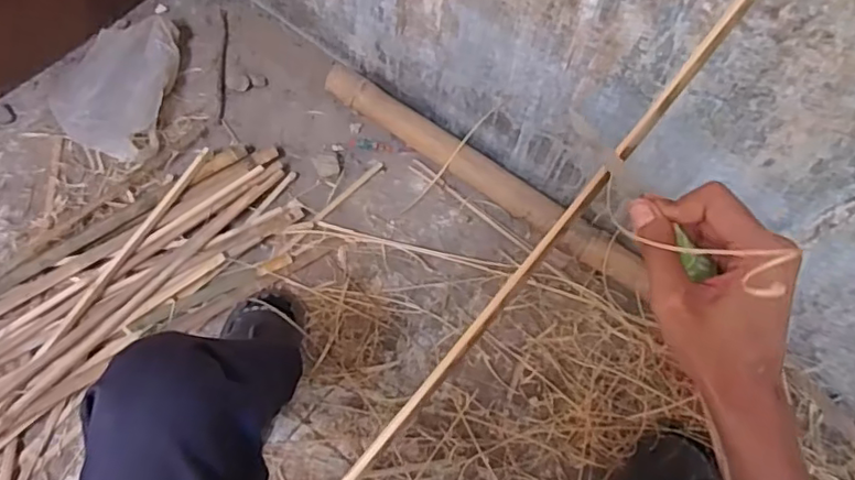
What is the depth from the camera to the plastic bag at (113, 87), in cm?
126.4
